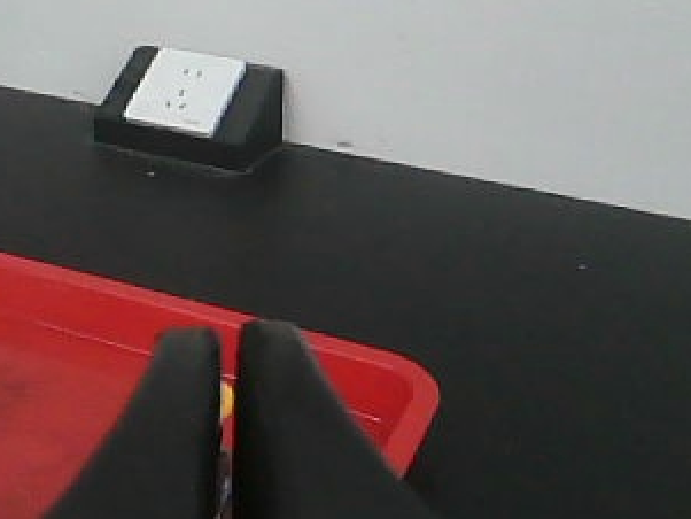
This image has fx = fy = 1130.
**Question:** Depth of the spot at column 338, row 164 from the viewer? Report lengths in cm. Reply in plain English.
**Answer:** The depth is 98.1 centimetres.

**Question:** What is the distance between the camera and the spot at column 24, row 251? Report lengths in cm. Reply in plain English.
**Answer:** It's 78.9 centimetres away.

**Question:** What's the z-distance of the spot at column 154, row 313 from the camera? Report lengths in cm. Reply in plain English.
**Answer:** It's roughly 67.0 centimetres from the lens.

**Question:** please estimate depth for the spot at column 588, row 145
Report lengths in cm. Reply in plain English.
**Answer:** About 93.7 centimetres from the camera.

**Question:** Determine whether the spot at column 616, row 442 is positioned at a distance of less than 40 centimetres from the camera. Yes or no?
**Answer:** No

